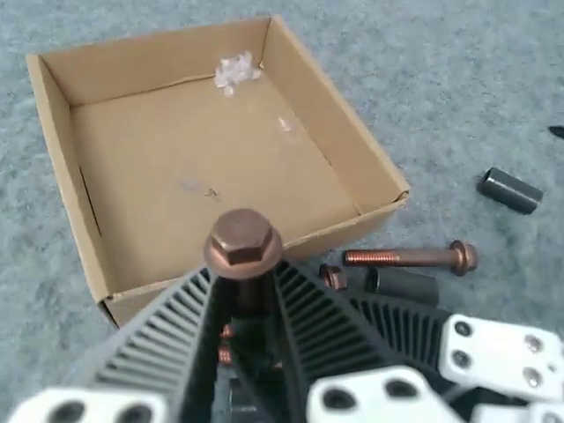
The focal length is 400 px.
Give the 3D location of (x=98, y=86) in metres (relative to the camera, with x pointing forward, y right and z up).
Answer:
(0.248, -0.113, 0.078)

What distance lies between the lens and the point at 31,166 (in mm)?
229

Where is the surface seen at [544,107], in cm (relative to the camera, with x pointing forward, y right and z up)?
(31.7, 20.9, 8.3)

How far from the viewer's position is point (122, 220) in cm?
21.6

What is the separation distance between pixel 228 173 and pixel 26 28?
7.66 inches

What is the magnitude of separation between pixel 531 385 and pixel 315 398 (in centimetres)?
7.1

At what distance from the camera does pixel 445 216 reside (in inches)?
9.79

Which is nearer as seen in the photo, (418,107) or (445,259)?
(445,259)

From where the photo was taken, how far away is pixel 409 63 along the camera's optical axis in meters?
0.324

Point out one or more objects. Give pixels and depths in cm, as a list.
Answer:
- cardboard box [62,150]: 18.9 cm
- bolt [244,244]: 10.1 cm

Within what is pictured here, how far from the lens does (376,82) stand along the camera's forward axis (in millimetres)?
307

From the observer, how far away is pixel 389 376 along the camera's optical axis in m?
0.075

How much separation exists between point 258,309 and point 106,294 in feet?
0.226

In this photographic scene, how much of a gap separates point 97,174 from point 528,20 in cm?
41.0

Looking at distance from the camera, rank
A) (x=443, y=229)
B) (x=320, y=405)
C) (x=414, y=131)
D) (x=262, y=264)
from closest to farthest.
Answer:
(x=320, y=405), (x=262, y=264), (x=443, y=229), (x=414, y=131)

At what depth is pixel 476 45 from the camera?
1.145ft

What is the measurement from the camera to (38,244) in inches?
8.11

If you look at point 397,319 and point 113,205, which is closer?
point 397,319
